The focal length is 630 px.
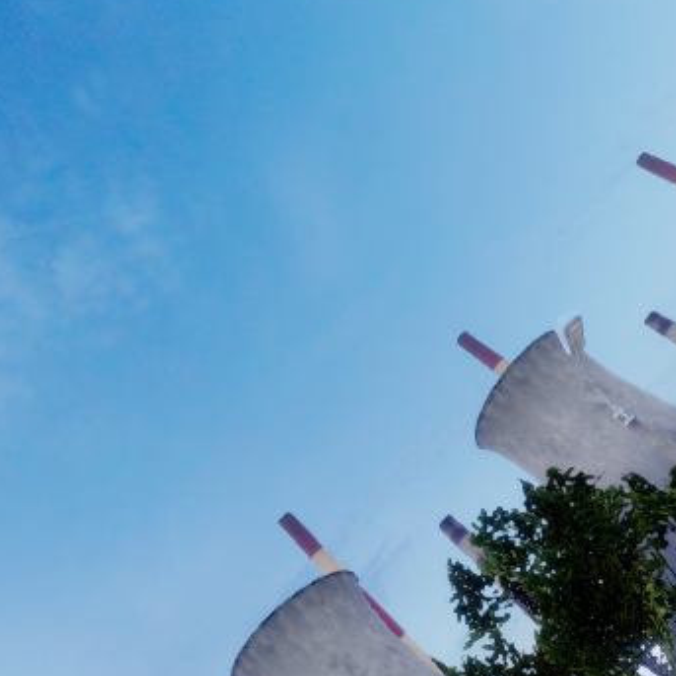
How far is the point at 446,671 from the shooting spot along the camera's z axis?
656 inches

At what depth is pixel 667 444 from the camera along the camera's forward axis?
463 inches

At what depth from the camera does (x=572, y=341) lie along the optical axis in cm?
1154

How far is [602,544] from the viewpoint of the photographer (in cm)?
1560
